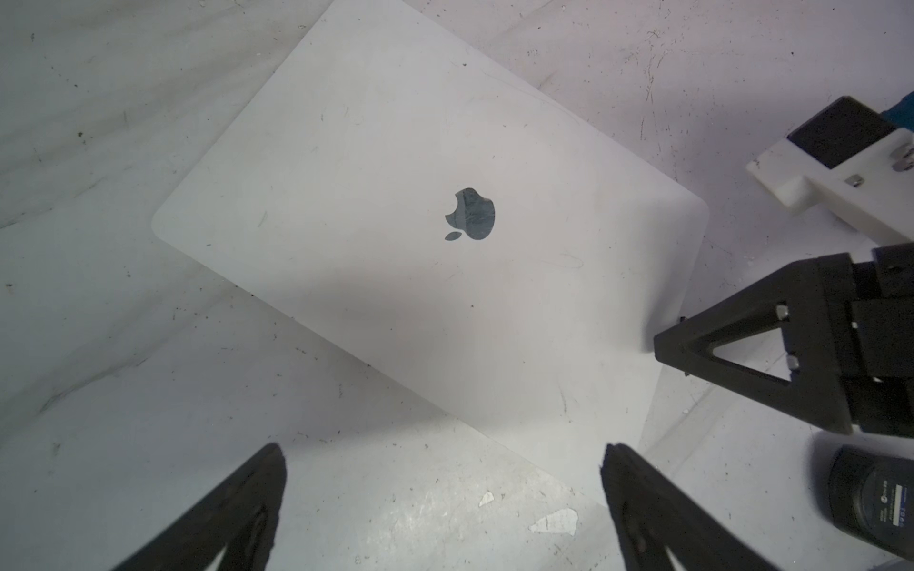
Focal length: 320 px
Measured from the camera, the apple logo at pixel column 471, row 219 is 20.4 cm away.
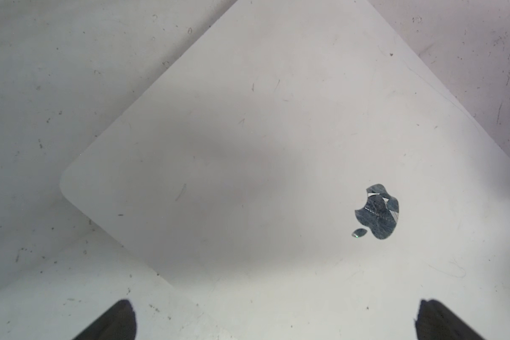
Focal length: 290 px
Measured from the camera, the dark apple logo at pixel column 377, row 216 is 18.5 cm away.
